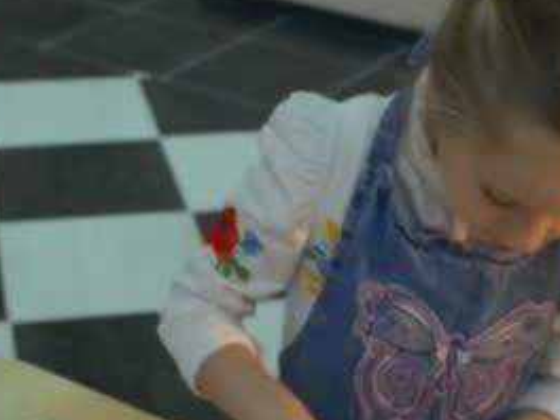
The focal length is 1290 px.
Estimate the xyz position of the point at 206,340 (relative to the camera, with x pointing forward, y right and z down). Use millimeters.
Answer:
(895, -51, 91)

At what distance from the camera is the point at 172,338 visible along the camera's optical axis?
3.00 feet

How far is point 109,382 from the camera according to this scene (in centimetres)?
180

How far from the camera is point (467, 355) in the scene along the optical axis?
2.99ft

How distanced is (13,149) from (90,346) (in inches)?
27.7

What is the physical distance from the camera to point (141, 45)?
118 inches

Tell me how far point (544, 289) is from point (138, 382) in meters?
0.98

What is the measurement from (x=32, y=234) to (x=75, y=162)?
0.95 feet

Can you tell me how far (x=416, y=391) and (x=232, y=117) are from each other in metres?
1.75

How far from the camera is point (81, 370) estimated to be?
1.82 metres

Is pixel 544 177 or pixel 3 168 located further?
pixel 3 168

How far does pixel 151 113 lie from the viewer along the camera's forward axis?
264cm

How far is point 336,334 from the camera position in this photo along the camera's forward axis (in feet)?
3.05

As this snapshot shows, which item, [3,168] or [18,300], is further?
[3,168]

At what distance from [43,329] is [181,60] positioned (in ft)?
3.84

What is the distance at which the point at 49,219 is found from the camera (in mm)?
2204

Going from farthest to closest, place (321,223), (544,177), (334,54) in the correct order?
(334,54)
(321,223)
(544,177)

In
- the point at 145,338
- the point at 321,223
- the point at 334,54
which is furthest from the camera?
the point at 334,54

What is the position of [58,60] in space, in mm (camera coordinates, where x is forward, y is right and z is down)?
(2893, -498, -336)

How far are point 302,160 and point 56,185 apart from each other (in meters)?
1.48

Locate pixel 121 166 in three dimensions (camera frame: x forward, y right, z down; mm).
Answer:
(2405, -295, -81)

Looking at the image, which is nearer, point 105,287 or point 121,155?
point 105,287

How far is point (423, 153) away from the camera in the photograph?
893 mm
